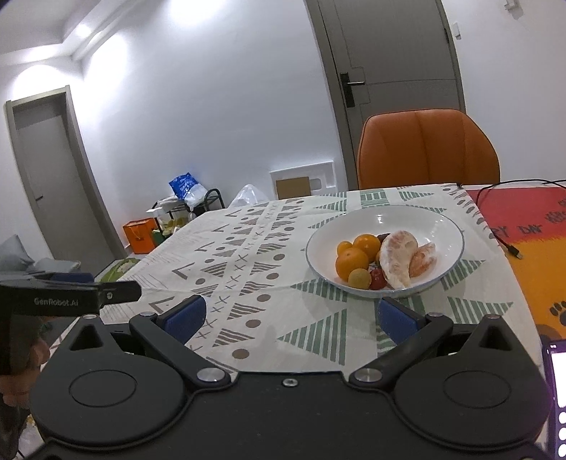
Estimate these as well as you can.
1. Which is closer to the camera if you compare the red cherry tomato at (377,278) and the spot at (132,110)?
The closer one is the red cherry tomato at (377,278).
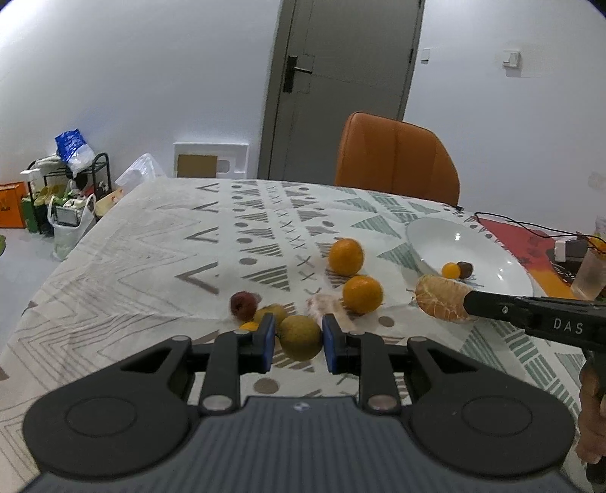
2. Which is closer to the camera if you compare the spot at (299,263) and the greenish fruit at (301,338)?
The closer one is the greenish fruit at (301,338).
